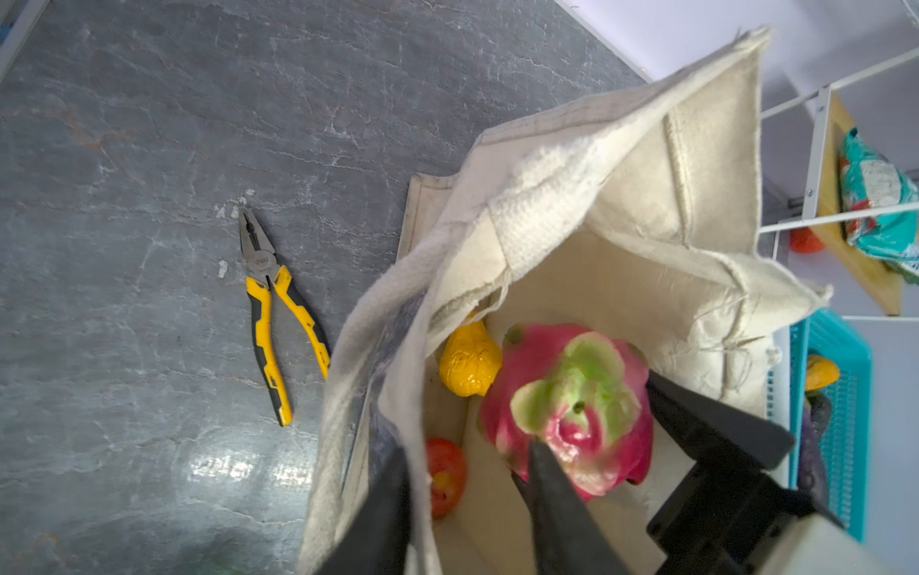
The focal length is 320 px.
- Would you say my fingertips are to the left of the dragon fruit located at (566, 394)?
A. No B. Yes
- B
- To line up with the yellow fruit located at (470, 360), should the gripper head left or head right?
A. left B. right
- B
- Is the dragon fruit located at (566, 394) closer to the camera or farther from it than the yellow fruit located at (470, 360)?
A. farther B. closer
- B
